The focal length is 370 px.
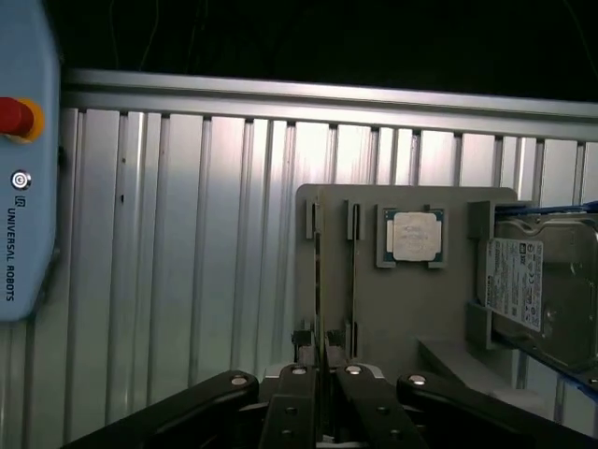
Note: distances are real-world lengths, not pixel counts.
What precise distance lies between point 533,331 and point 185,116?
33.8 centimetres

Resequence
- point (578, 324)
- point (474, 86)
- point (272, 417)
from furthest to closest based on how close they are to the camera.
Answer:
1. point (474, 86)
2. point (578, 324)
3. point (272, 417)

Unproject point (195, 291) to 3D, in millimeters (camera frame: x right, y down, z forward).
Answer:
(-97, 59, 349)

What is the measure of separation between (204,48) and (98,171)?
97.2cm

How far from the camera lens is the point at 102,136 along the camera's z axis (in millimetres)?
348

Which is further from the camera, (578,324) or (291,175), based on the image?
(291,175)

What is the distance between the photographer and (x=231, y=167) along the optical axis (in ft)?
1.144

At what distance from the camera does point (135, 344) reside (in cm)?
34.9

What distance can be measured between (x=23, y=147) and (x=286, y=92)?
0.231 m

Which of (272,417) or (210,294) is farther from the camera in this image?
(210,294)

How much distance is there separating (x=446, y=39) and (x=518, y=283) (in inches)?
45.36

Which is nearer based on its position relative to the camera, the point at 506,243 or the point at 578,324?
the point at 578,324

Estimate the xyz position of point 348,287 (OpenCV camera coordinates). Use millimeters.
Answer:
(46, 54, 343)

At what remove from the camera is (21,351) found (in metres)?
0.346

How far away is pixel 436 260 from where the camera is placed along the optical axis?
0.332 meters

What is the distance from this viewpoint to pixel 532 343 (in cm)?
25.7

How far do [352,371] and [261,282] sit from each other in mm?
244

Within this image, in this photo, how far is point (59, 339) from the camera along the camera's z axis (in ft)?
1.136

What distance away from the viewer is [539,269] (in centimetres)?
24.9

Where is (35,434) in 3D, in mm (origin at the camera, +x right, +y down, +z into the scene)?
(-249, 195, 345)

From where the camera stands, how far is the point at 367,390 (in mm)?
97

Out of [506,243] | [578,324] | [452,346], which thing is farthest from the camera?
[452,346]

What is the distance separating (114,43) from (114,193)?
3.556 feet
